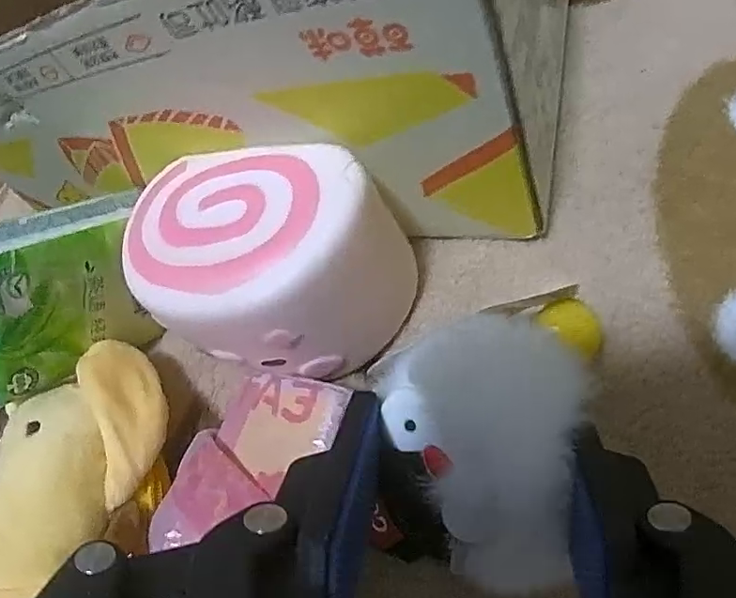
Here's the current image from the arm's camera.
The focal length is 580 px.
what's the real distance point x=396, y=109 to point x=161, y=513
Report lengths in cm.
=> Approximately 12.8 cm
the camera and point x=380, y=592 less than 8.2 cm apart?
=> Nope
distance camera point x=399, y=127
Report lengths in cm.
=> Approximately 13.8 cm
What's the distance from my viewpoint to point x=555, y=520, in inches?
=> Approximately 3.9 in
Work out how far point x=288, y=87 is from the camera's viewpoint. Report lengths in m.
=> Approximately 0.134 m
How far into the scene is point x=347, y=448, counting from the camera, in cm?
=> Approximately 9.9 cm
